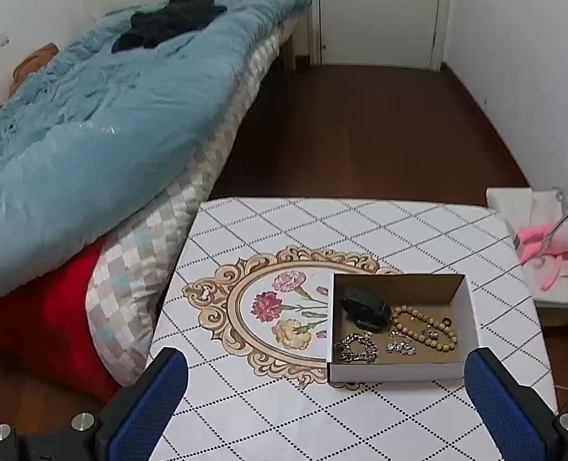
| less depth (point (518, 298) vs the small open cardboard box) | The small open cardboard box |
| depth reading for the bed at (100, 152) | 512 mm |
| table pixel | (321, 455) |
